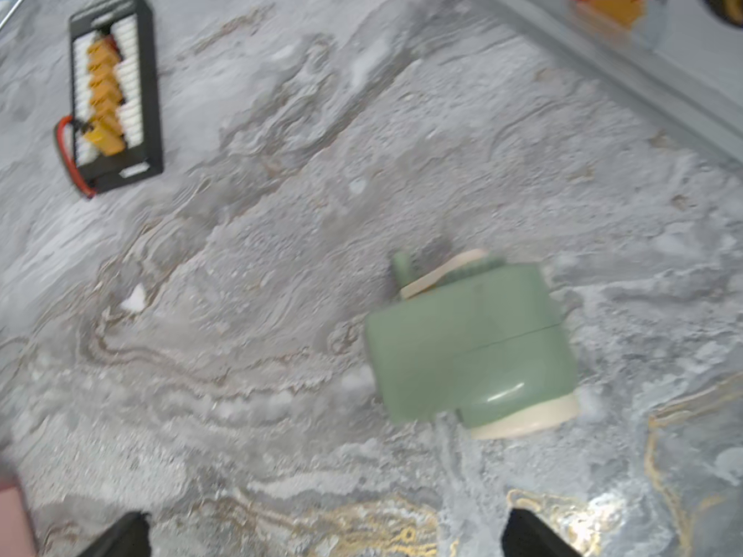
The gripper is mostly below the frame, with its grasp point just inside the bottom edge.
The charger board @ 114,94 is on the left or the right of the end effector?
left
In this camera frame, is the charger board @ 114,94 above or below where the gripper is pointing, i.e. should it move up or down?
up
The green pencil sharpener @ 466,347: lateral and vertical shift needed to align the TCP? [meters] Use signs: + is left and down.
(-0.056, -0.008)
